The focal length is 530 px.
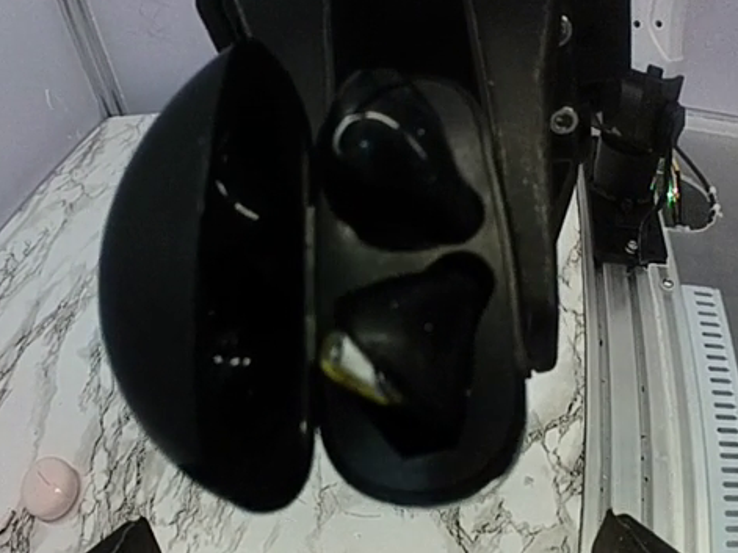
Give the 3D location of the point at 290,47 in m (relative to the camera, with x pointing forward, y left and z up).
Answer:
(0.086, 0.014, 0.040)

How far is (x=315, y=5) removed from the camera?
88 mm

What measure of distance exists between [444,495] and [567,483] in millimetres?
301

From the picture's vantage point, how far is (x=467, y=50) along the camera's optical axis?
0.07 m

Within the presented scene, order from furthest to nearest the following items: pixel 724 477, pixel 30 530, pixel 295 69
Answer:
pixel 30 530 > pixel 724 477 > pixel 295 69

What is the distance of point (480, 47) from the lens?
0.07m

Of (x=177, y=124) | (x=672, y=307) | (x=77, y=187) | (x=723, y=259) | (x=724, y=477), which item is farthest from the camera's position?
(x=77, y=187)

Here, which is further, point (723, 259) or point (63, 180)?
point (63, 180)

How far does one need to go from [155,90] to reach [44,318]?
48.0cm

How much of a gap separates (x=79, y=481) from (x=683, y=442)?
0.44 metres

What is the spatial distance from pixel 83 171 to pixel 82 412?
0.42 meters

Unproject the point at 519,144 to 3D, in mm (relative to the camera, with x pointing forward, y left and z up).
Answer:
(66, -20, 17)

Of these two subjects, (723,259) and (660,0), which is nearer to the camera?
(660,0)

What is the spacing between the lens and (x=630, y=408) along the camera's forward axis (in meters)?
0.33

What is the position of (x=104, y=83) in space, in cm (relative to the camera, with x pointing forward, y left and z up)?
(78.3, 44.9, 32.8)

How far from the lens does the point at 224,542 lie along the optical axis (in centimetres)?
30.3

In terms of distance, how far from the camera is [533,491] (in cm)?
30.3

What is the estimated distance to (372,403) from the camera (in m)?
0.04

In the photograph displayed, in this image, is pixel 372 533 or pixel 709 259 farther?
pixel 709 259

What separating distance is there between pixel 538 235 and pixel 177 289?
4.2 cm

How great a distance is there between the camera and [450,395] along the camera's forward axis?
0.04 metres

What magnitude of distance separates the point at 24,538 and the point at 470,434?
41.5 cm

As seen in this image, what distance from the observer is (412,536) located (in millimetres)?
295
